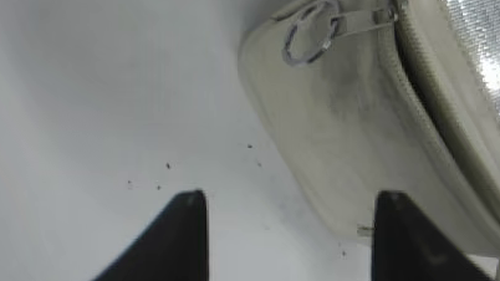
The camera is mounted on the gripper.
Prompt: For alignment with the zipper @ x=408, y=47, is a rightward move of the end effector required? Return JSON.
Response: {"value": true}

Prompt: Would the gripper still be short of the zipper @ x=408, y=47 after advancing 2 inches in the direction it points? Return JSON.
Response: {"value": true}

